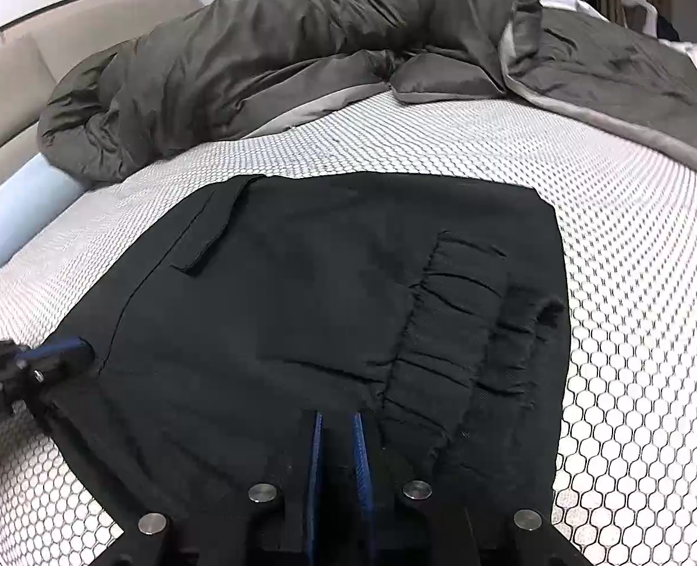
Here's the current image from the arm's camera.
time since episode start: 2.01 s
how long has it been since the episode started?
2.01 seconds
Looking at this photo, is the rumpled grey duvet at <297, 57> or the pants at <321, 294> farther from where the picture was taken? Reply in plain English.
As for the rumpled grey duvet at <297, 57> and the pants at <321, 294>, the farther away is the rumpled grey duvet.
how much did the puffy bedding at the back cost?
i can't tell what it cost from a photo.
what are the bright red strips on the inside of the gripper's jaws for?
the strips on the inside of the jaws are blue, not red.
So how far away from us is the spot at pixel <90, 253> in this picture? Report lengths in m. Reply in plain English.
From the lens, the spot at pixel <90, 253> is about 0.358m away.
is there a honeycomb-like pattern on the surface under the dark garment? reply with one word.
yes
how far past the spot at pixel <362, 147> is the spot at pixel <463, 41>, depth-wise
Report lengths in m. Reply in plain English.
Depth-wise, the spot at pixel <463, 41> exceeds the spot at pixel <362, 147> by 0.103m.
